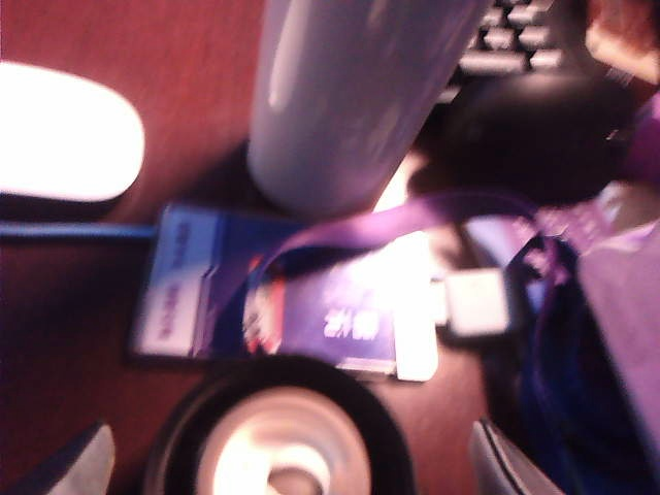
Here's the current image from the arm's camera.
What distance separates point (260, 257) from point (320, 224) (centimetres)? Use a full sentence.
Measured in 3D, the distance from point (260, 257) to point (320, 224) is 2.9 centimetres.
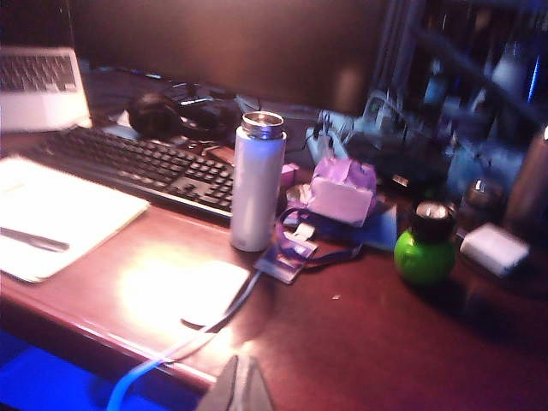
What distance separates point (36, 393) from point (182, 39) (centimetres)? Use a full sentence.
Measured in 3D, the distance from point (36, 393) to point (182, 39) is 105.7 centimetres.
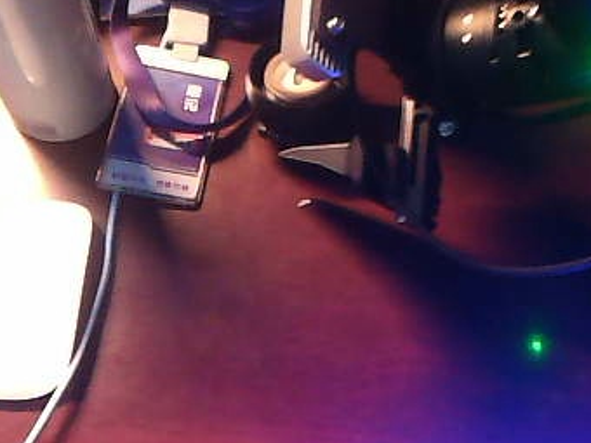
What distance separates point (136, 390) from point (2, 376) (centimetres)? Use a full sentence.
Measured in 3D, the distance from point (136, 390) to point (2, 376) is 6.7 centimetres.
